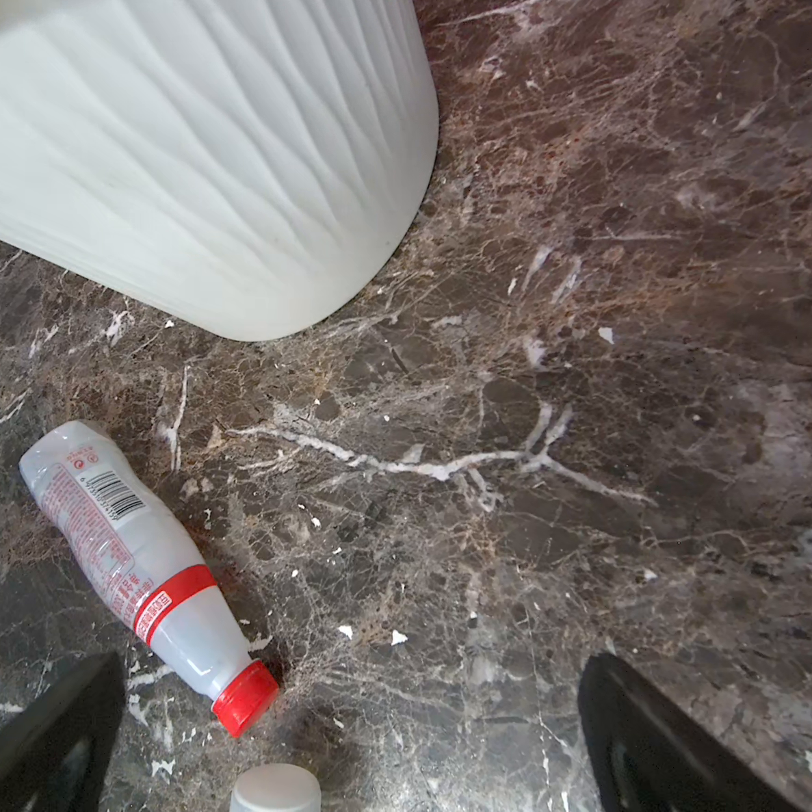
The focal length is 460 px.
Operator: How long would the red-capped bottle be if I held it up to a ruler?
1) 11.2 cm
2) 20.0 cm
Robot: 2
Operator: Who's farther from the camera here, the red-capped bottle or the cream ribbed bin?
1) the red-capped bottle
2) the cream ribbed bin
Robot: 1
